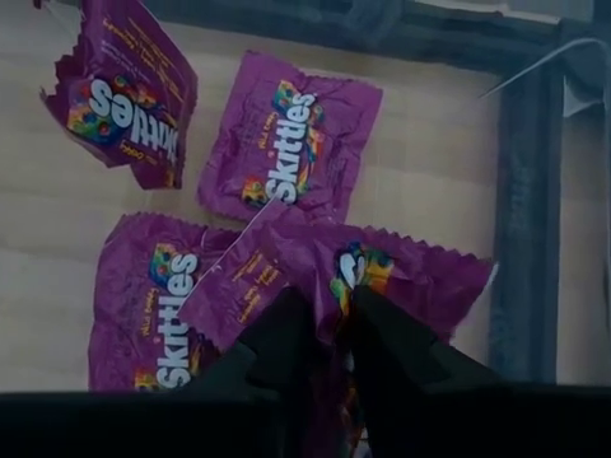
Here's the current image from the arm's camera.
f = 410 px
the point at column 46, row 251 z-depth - 0.188 m.
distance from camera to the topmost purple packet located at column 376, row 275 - 0.110 m.
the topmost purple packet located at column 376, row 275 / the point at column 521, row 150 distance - 0.151 m.
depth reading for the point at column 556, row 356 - 0.208 m.
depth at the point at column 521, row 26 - 0.217 m.
